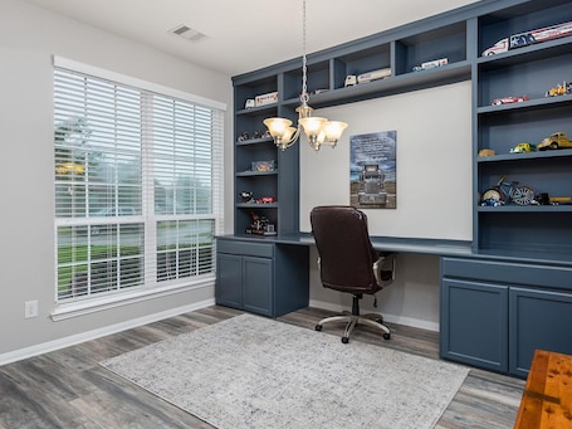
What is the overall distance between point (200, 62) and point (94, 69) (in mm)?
1155

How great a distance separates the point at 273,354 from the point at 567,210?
2.35m

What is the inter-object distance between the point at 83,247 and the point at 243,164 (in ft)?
6.71

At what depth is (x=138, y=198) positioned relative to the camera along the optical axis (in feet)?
12.2

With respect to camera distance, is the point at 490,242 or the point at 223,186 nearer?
the point at 490,242

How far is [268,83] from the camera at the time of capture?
4.62 metres

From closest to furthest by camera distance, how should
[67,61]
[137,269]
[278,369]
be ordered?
[278,369] < [67,61] < [137,269]

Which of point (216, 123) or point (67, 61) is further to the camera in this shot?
point (216, 123)

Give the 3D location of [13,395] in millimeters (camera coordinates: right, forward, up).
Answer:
(-1650, 2396, -1098)

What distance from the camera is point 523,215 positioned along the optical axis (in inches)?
113

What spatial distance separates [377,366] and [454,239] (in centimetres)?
135

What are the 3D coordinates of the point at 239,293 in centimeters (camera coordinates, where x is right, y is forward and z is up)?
(-50, 417, -87)

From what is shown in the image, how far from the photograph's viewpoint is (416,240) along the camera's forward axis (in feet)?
11.2

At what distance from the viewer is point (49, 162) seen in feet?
10.2

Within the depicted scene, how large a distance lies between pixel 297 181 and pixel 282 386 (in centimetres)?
246

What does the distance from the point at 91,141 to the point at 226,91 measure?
1789mm

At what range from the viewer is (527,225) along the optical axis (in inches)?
113

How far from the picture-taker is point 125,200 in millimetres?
3621

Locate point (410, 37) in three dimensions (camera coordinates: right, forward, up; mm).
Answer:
(1090, 3206, 1547)

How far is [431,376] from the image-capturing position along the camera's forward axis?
2499mm

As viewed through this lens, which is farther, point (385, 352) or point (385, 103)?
point (385, 103)

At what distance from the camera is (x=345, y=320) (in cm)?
339

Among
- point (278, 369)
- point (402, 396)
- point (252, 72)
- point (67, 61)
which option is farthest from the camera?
point (252, 72)
